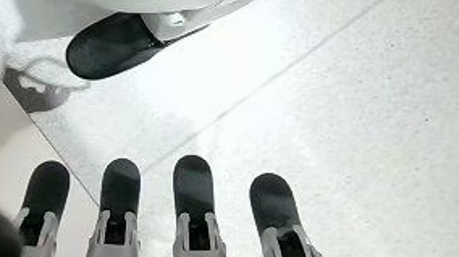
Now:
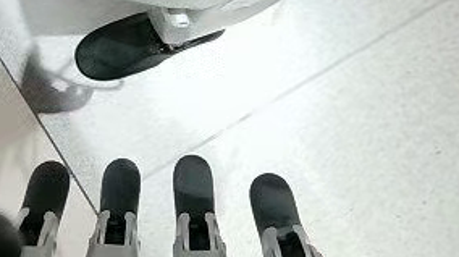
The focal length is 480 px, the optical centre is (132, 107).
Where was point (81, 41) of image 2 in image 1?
[71, 41]
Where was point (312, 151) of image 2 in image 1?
[306, 129]
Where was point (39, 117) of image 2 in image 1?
[32, 116]
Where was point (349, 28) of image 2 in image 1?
[333, 5]
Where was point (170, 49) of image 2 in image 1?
[161, 43]
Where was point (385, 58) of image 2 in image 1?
[369, 33]
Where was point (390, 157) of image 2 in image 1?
[381, 128]
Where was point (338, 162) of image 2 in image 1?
[332, 138]
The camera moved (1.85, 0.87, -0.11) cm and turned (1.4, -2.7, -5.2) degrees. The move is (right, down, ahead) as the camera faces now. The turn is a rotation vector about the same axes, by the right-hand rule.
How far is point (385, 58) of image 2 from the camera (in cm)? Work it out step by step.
Same point in image 1: (369, 33)
Lens distortion: small
With the camera's turn undone = (369, 33) rotated by (-1.4, 2.7, 5.2) degrees = (402, 67)
Disparity in x = 402 - 385 = 17 px
Pixels from centre = 402 - 132 = 270 px
Depth = (focal length · move right - pixels from centre · move ahead) / disparity = (480 · 1.85 - 270 · (-0.11)) / 17 = (888 - (-29.7)) / 17 = 917.7 / 17 = 54.0 cm
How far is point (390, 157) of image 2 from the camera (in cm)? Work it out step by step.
Same point in image 1: (381, 128)
Lens distortion: small
With the camera's turn undone = (381, 128) rotated by (-1.4, 2.7, 5.2) degrees = (407, 165)
Disparity in x = 407 - 390 = 17 px
Pixels from centre = 407 - 132 = 275 px
Depth = (focal length · move right - pixels from centre · move ahead) / disparity = (480 · 1.85 - 275 · (-0.11)) / 17 = (888 - (-30.25)) / 17 = 918.25 / 17 = 54.0 cm
